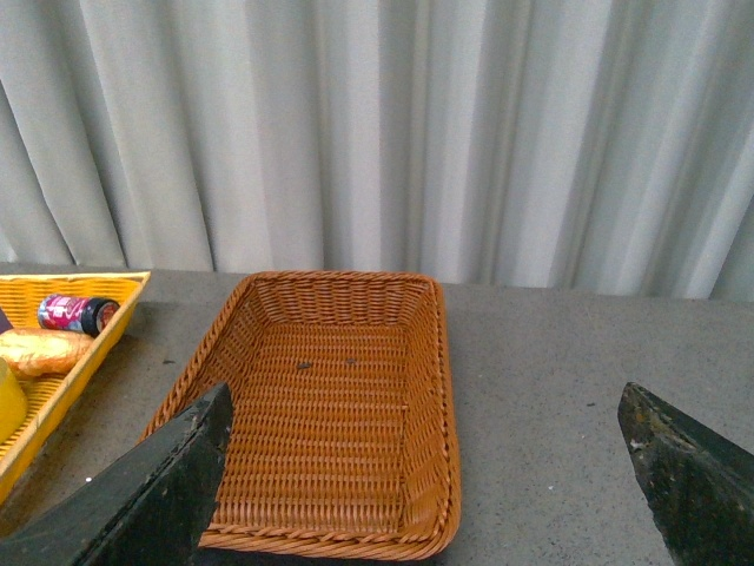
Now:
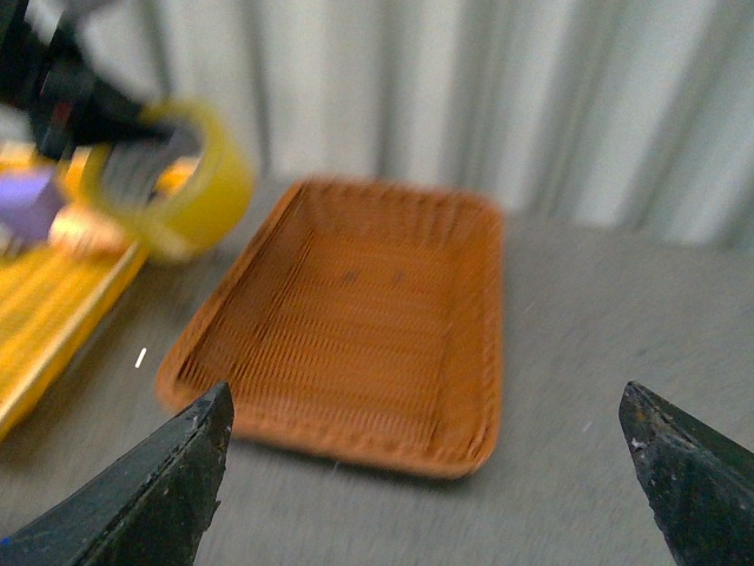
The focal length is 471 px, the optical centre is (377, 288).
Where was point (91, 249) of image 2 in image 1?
[33, 368]
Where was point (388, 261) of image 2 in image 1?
[340, 346]
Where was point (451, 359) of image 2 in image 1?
[410, 438]
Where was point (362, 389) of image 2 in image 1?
[324, 483]
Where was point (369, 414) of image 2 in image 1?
[333, 508]
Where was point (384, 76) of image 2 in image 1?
[318, 173]
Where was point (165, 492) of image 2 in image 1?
on the gripper
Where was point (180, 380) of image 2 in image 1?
hidden
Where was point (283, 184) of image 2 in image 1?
[231, 284]
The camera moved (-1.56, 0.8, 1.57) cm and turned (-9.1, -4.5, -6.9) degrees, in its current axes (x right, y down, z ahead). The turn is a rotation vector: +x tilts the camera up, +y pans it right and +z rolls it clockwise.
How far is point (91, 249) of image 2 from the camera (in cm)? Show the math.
Same point in image 1: (33, 368)
Lens distortion: small
Without the rotation = (33, 368) rotated by (9.1, 4.5, 6.9) degrees = (87, 253)
Parallax in x = 87 − 91 = -4 px, too small to triangulate
Depth ≈ 49.6 cm
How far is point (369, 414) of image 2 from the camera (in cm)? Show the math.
Same point in image 1: (333, 508)
Lens distortion: small
Without the rotation = (333, 508) rotated by (9.1, 4.5, 6.9) degrees = (351, 417)
Parallax in x = 351 − 369 = -18 px
Pixels from centre = 351 − 377 = -26 px
Depth = (focal length × move right − pixels from centre × move ahead) ÷ parallax = (471 × (-1.56) − (-26) × 1.57) ÷ (-18) = (-734.76 − (-40.82)) ÷ (-18) = -693.94 ÷ (-18) = 38.6 cm
